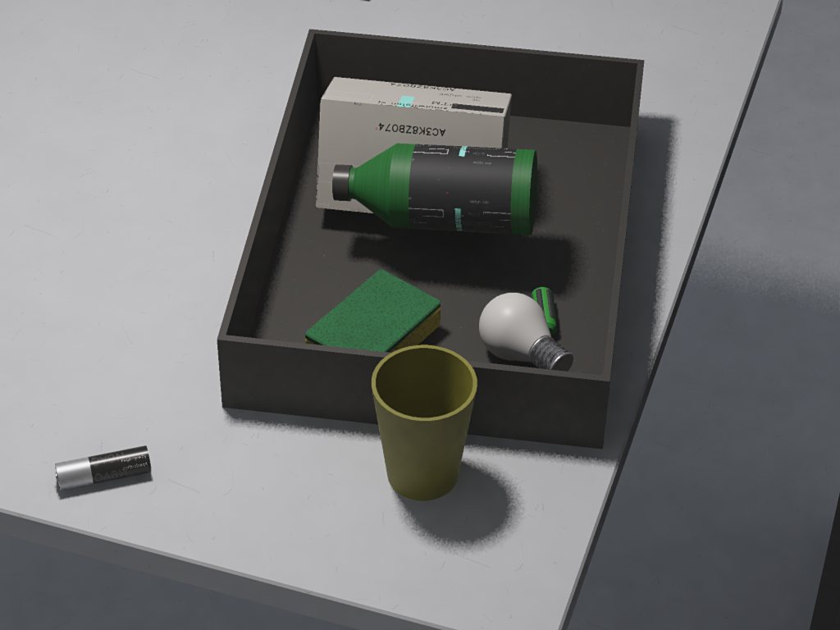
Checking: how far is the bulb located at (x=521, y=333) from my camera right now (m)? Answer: 1.69 m
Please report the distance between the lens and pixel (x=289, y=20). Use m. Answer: 2.06 m
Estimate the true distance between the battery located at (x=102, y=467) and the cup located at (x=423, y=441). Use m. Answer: 0.25 m
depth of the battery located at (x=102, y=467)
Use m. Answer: 1.62 m
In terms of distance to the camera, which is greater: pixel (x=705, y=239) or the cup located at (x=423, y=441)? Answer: Pixel (x=705, y=239)
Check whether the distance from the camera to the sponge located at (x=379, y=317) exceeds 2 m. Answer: No
